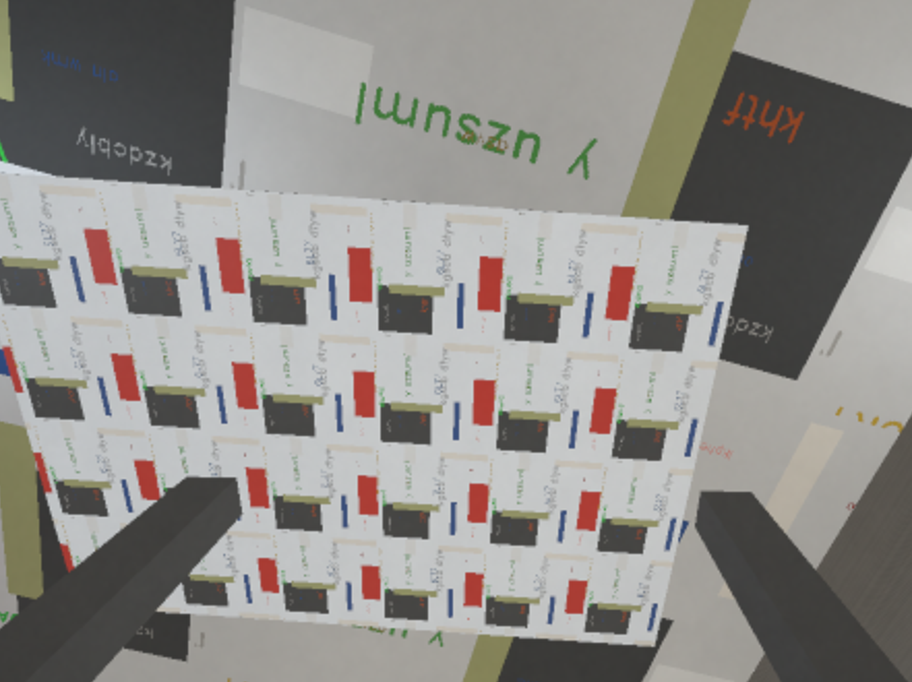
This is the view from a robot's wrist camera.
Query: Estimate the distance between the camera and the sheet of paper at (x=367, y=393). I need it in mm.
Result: 205 mm
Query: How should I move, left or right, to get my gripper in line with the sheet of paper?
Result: Left
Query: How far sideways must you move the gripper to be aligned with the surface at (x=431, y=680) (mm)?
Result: 34 mm left
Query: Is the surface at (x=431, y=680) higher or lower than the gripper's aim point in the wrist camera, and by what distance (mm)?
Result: 177 mm down
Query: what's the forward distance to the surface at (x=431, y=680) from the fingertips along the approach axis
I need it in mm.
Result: 95 mm
